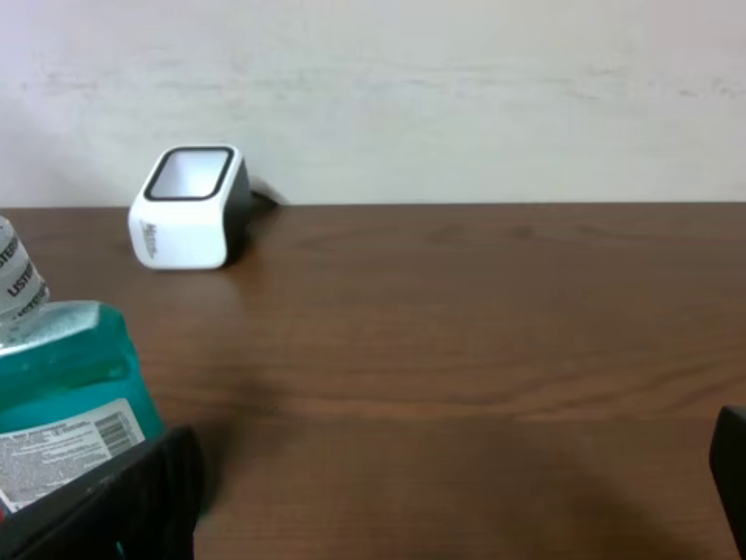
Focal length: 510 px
<question>State the lateral offset of the teal mouthwash bottle seen at (53, 409) with respect to the gripper tips. In m, please. Use signs: + is right.</question>
<answer>-0.147</answer>
<question>In the direction the gripper is pointing, how far off is the teal mouthwash bottle seen at (53, 409) (m)?</question>
<answer>0.077</answer>
